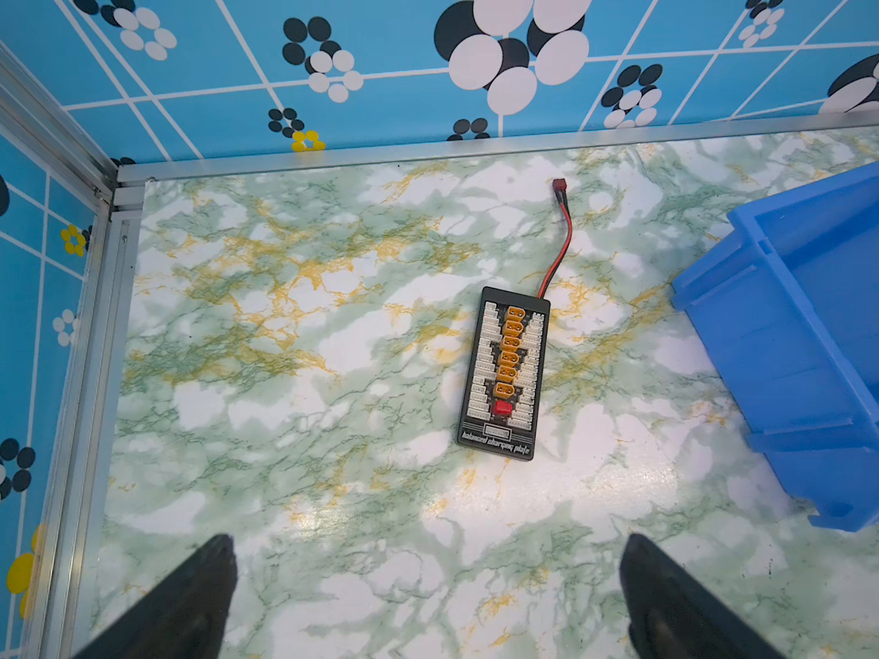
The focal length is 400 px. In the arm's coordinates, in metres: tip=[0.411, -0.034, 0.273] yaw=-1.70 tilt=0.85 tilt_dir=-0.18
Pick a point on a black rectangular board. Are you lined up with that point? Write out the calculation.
Black rectangular board: pixel (493, 433)
Going straight down, the gripper lands at: (400, 517)
Error right in the picture: about 0.080 m
Error up in the picture: about 0.063 m
Picture right, in the arm's axes = (cos(yaw), sin(yaw)) = (cos(-1.70), sin(-1.70)) = (-0.129, -0.992)
Picture up, in the arm's axes = (-sin(yaw), cos(yaw)) = (0.992, -0.129)
Move = error right * picture right + error up * picture up = 0.080 * (-0.129, -0.992) + 0.063 * (0.992, -0.129) = (0.052, -0.087) m
Target = tip + move = (0.411, -0.034) + (0.052, -0.087) = (0.463, -0.121) m
Distance to move = sqrt(0.052^2 + (-0.087)^2) = 0.101 m
Lined up (within 0.02 m)? 0.101 >= 0.02, so no
